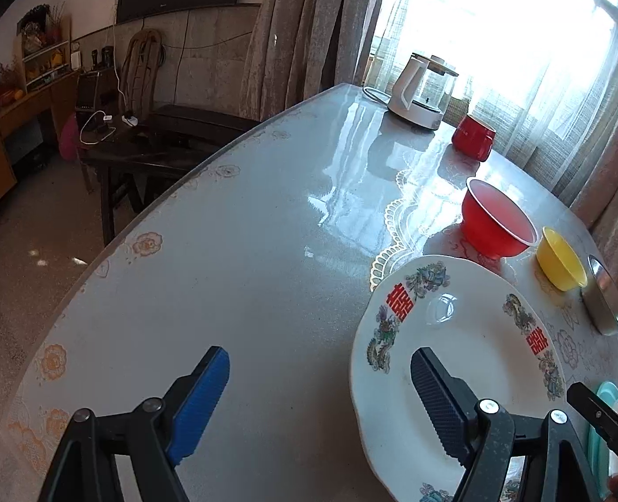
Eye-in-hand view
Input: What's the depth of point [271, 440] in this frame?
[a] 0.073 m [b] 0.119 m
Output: b
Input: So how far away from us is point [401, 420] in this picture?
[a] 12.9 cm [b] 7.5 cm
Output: a
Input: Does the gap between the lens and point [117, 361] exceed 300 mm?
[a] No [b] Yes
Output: a
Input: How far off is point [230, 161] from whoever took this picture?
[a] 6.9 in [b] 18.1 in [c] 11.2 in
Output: c
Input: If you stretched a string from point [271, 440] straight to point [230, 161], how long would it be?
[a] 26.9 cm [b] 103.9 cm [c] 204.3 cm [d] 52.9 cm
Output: a
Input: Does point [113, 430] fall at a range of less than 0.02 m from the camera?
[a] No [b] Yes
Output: a
